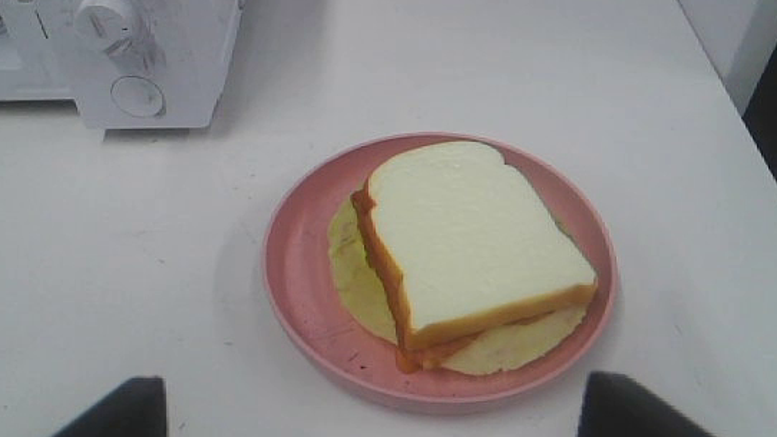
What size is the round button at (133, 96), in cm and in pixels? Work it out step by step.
Actual size ~ 3.5 cm
Edges: (112, 96), (162, 96)
Apparent size = 162 - 112 = 50 px
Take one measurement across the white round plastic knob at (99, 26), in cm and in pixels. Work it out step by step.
Actual size ~ 3.9 cm
Edges: (83, 42), (129, 0)
Apparent size = sqrt((129 - 83)**2 + (42 - 0)**2) = 62 px
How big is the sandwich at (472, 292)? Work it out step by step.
Actual size ~ 14.8 cm
Edges: (378, 166), (525, 362)
Apparent size = sqrt((525 - 378)**2 + (362 - 166)**2) = 245 px
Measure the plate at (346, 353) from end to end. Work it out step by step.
Actual size ~ 20.4 cm
Edges: (264, 272), (615, 272)
Apparent size = 615 - 264 = 351 px
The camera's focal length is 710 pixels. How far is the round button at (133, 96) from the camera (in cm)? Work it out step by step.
Distance from the camera = focal length * actual size / apparent size = 710 * 3.5 / 50 = 49.7 cm
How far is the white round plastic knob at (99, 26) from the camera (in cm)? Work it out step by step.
Distance from the camera = focal length * actual size / apparent size = 710 * 3.9 / 62 = 44.7 cm
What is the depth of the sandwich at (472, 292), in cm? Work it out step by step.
Distance from the camera = focal length * actual size / apparent size = 710 * 14.8 / 245 = 42.9 cm
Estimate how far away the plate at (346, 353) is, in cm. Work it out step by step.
Distance from the camera = focal length * actual size / apparent size = 710 * 20.4 / 351 = 41.3 cm
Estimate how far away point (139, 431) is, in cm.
10.5
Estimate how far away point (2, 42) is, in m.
0.54
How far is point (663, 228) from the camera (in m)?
0.48
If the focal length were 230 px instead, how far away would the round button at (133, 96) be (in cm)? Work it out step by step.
Distance from the camera = focal length * actual size / apparent size = 230 * 3.5 / 50 = 16.1 cm
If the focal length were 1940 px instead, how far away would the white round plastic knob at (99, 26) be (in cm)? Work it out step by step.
Distance from the camera = focal length * actual size / apparent size = 1940 * 3.9 / 62 = 122.0 cm
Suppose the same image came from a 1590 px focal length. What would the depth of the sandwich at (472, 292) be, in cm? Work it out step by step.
Distance from the camera = focal length * actual size / apparent size = 1590 * 14.8 / 245 = 96.0 cm
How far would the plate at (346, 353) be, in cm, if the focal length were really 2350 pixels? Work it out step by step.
Distance from the camera = focal length * actual size / apparent size = 2350 * 20.4 / 351 = 136.6 cm
